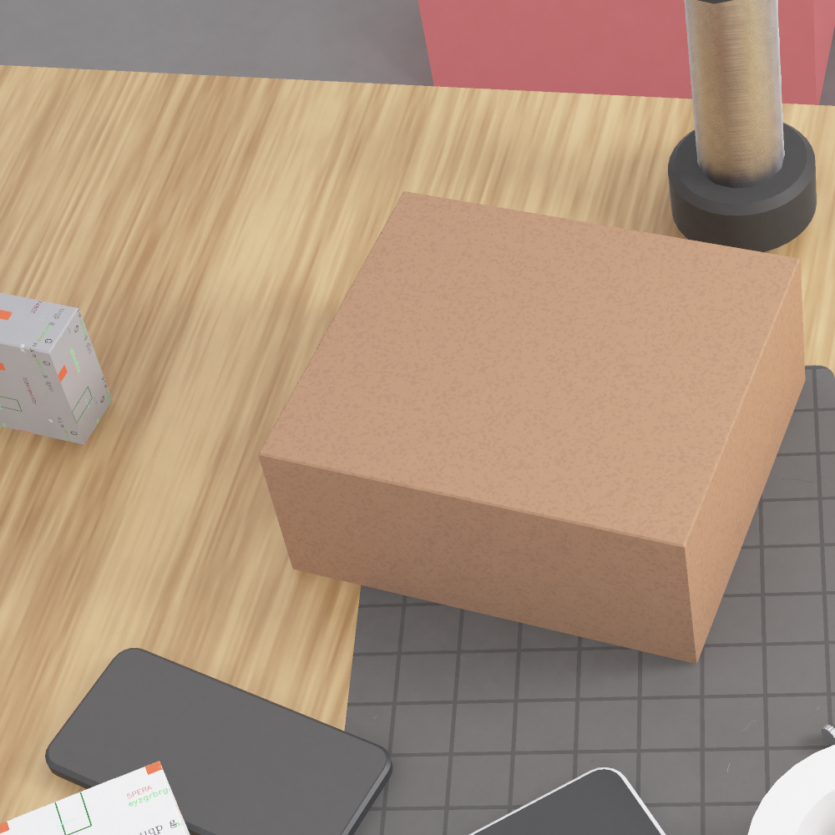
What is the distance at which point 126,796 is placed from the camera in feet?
3.080

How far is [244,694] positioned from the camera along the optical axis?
103.8 centimetres

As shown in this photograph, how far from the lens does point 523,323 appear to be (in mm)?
1058

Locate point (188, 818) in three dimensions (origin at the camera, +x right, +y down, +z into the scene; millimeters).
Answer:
(-97, 169, 1000)

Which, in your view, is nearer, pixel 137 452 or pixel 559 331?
pixel 559 331

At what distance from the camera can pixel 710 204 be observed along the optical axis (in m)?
1.161

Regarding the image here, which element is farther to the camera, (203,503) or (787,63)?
(787,63)

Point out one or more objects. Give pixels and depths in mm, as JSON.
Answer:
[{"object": "phone", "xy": [220, 751], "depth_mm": 1020}]

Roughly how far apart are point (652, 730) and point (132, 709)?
0.747 feet

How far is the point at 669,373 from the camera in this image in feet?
3.363

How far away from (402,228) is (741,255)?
16.0 cm

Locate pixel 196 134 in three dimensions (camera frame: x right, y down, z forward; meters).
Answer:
(-0.121, -0.155, 1.304)

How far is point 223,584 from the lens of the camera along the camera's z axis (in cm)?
109.2

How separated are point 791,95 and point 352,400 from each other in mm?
1403

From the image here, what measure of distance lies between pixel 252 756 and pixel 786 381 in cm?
29.5

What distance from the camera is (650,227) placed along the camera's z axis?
120.4cm

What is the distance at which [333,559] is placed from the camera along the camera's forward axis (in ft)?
3.512

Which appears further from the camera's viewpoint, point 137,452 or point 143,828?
point 137,452
